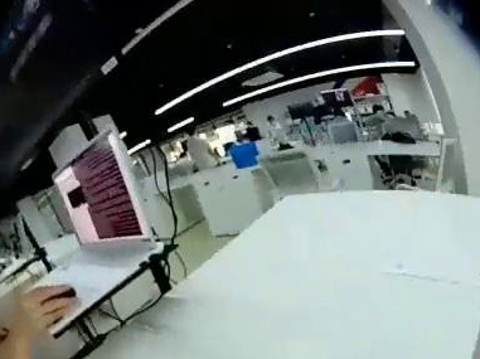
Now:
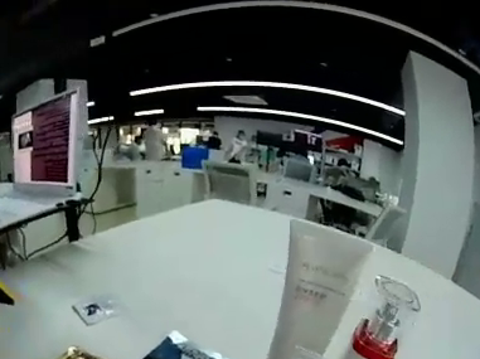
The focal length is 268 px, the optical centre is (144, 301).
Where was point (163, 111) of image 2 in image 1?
[193, 119]
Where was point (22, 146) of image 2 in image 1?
[75, 205]
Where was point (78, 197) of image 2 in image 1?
[160, 248]
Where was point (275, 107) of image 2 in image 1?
[291, 76]
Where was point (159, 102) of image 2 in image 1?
[186, 111]
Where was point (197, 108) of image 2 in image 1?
[223, 105]
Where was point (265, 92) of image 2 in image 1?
[275, 65]
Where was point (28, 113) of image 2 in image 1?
[68, 169]
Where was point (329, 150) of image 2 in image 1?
[357, 99]
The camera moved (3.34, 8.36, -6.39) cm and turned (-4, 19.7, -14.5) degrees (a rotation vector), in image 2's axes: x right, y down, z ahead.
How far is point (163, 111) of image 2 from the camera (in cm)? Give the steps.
Same point in image 1: (193, 119)
Lens distortion: too large to triangulate
Depth by eye ≈ 477.1 cm
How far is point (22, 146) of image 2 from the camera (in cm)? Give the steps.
Same point in image 1: (75, 205)
Lens distortion: too large to triangulate
Depth by eye ≈ 60.9 cm
